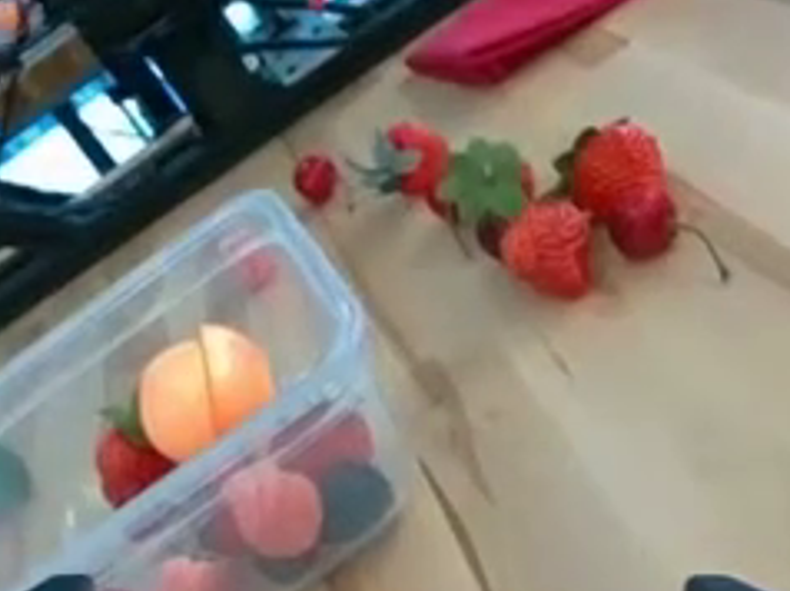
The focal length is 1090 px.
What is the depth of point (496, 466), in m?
0.33
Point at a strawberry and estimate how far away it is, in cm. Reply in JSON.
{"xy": [546, 247], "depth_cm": 36.7}
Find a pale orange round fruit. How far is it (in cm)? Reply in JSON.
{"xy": [207, 386], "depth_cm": 38.0}
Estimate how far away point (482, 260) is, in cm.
43.0
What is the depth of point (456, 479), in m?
0.34
